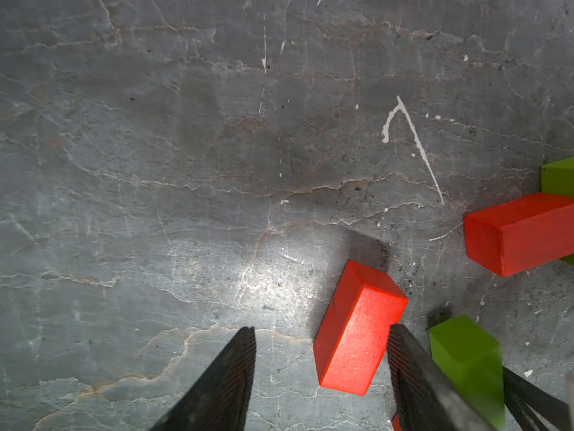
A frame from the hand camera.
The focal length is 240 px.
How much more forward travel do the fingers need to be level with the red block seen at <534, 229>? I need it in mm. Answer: 53 mm
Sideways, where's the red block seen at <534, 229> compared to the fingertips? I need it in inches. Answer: 4.7 in right
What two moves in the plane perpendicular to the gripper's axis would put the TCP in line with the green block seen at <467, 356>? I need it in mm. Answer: 83 mm right / 46 mm down
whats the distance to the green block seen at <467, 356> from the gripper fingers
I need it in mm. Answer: 98 mm
